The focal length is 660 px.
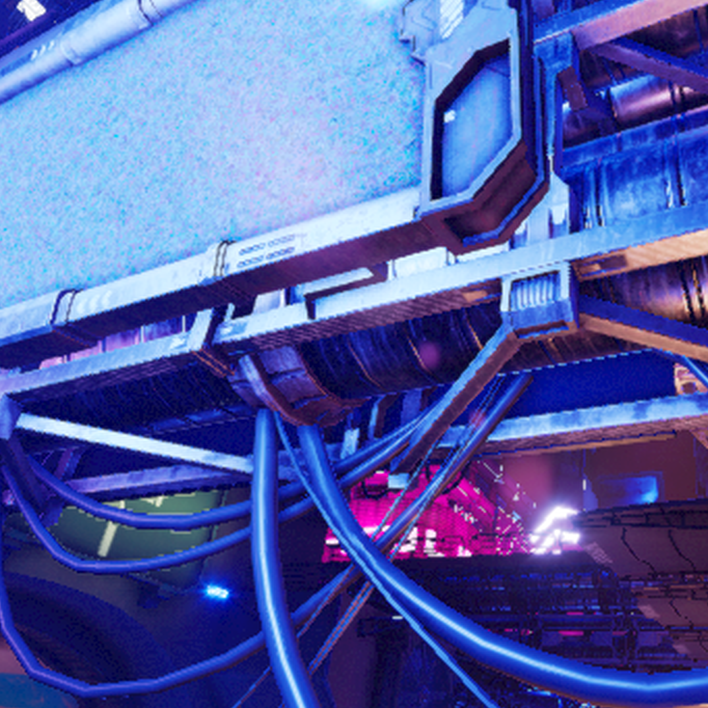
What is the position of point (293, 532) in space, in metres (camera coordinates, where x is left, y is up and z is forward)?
(2.32, -7.53, 28.12)

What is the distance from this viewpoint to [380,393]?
5425 mm

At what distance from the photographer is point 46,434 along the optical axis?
6.30 meters

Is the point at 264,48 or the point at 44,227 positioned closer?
the point at 264,48

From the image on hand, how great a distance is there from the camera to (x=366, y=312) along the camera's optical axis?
4251 mm

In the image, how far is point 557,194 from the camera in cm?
387

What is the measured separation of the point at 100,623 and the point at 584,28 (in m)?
23.0

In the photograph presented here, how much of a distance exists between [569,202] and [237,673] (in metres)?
22.6

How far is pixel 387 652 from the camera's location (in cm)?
2262

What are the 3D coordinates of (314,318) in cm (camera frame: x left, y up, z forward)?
(22, 22, 444)

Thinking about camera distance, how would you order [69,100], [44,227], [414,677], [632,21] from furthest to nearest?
[414,677] > [69,100] > [44,227] > [632,21]

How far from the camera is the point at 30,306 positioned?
482 cm

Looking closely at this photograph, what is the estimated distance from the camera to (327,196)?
3870 mm

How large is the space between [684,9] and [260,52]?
114 inches

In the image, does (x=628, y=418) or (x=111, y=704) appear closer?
(x=628, y=418)

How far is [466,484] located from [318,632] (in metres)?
39.7

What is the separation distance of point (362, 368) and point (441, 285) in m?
1.36

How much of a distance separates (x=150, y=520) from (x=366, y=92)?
4.75m

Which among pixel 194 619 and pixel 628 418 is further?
pixel 194 619

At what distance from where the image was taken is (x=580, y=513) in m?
11.5

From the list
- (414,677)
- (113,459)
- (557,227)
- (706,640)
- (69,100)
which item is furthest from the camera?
(414,677)

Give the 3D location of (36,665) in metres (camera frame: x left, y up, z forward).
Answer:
(3.04, -3.08, 6.92)

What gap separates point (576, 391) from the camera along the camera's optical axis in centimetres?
570
